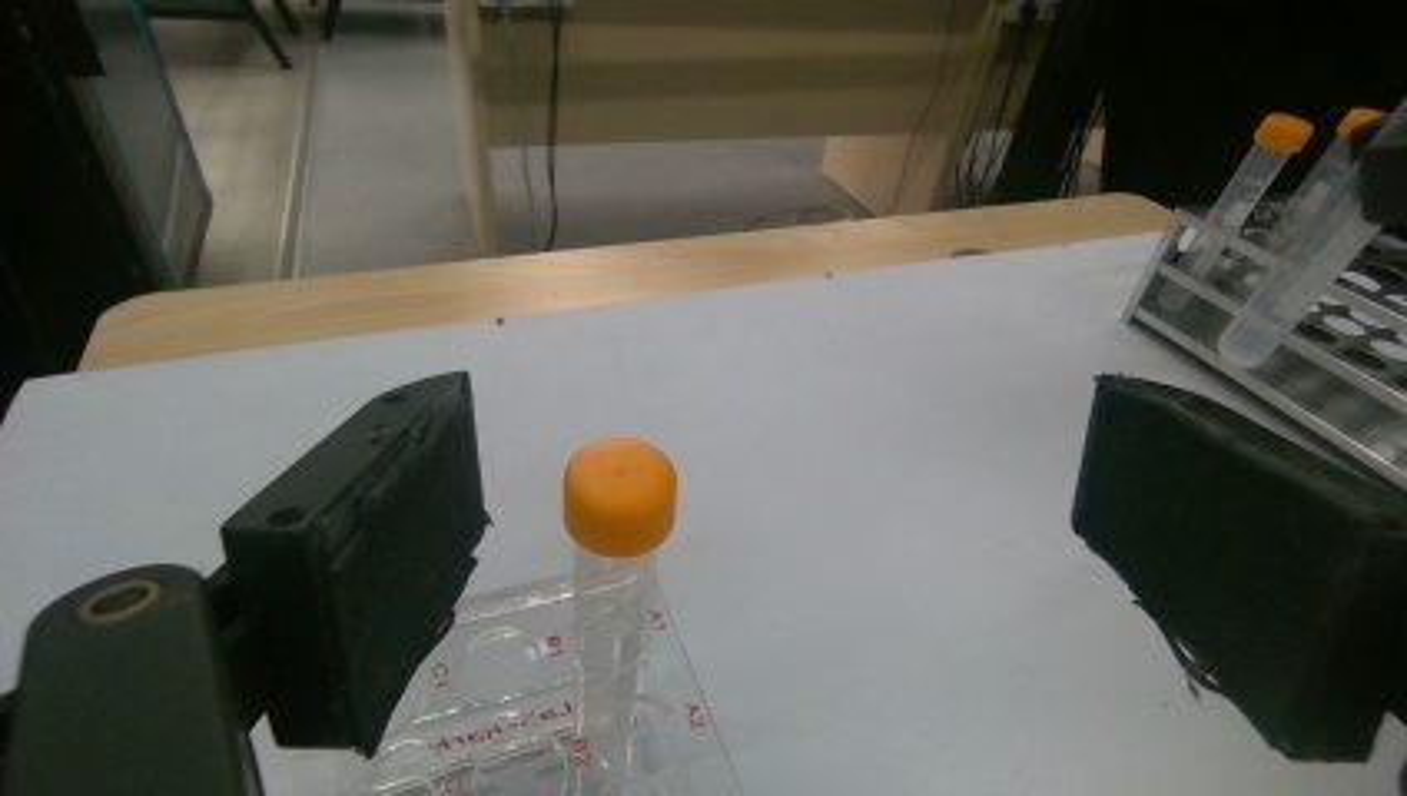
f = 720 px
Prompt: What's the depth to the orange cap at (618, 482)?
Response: 12.9 cm

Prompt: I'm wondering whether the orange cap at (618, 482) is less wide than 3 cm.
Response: Yes

